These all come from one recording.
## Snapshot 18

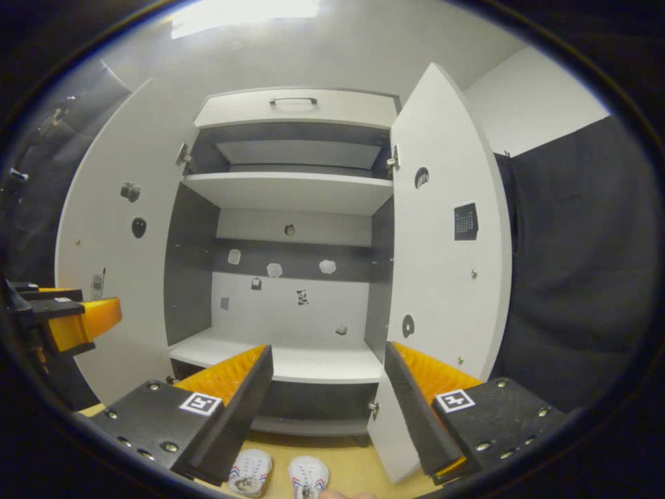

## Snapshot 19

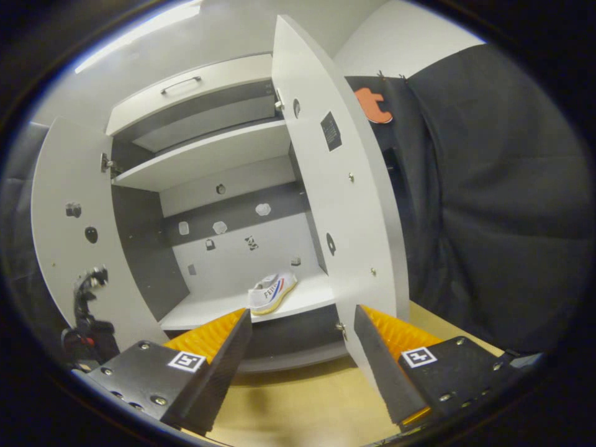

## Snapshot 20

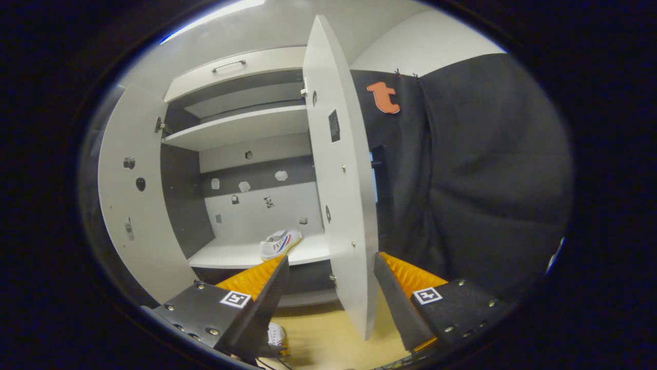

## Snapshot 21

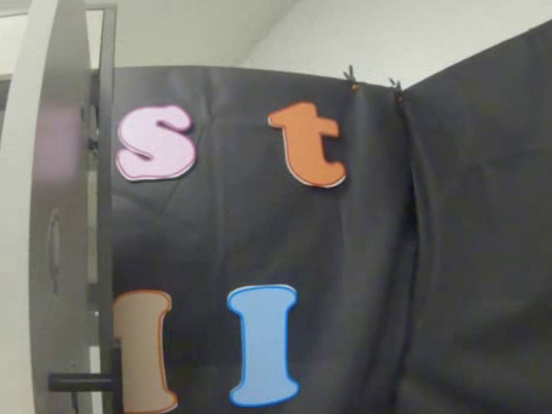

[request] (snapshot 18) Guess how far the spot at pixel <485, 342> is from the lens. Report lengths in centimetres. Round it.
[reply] approx. 15 cm
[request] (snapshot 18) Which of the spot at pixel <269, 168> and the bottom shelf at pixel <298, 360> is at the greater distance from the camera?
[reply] the spot at pixel <269, 168>
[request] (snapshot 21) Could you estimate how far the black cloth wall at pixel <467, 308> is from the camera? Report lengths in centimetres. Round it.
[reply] approx. 70 cm
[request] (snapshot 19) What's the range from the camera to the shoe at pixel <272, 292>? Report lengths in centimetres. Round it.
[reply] approx. 43 cm
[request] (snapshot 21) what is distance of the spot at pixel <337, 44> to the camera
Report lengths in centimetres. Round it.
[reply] approx. 142 cm
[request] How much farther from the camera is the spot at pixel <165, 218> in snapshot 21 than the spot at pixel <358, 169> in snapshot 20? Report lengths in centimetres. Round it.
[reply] 67 cm
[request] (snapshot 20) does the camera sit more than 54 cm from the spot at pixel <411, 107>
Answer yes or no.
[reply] yes
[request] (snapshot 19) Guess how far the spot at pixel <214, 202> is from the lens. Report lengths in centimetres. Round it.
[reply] approx. 65 cm
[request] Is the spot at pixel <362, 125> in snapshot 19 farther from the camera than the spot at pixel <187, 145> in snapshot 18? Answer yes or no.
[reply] no
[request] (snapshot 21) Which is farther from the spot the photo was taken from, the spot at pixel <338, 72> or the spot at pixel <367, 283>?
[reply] the spot at pixel <338, 72>
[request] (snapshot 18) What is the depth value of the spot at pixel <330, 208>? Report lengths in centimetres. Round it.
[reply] approx. 66 cm
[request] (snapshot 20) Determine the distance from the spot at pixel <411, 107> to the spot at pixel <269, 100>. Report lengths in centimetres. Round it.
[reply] approx. 80 cm
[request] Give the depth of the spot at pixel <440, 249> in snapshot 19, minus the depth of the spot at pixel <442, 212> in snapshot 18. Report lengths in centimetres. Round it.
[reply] 54 cm
